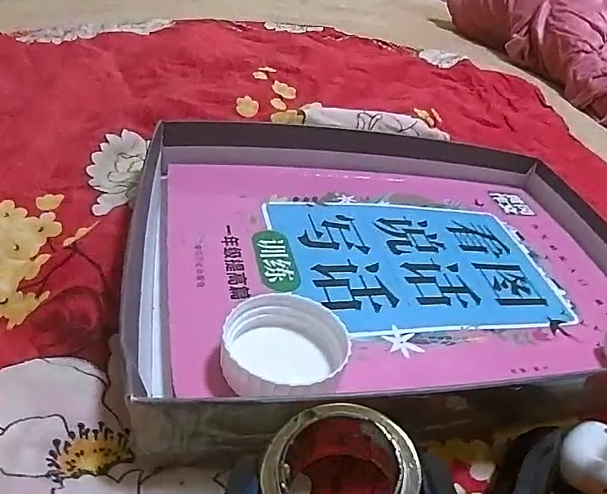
For this image, is point (x=363, y=222) less than 200 mm away from the camera?
No.

Tell me whether point (x=369, y=100) is closer to the camera than point (x=477, y=180).
No.

How far is point (x=275, y=282) from me, looking through this camera?
Point (x=275, y=282) sits about 243 mm away.

Which is more close to camera, point (x=303, y=392) or point (x=520, y=13)?
Point (x=303, y=392), I think.

Distance between point (x=303, y=392) and point (x=591, y=255) please
Looks like 259 mm.

Estimate the real-world distance between point (x=520, y=13) and point (x=477, y=180).
Roughly 766 mm in a straight line.

Can you tell how far point (x=591, y=255) is from the camera?
I'd estimate 319 mm.

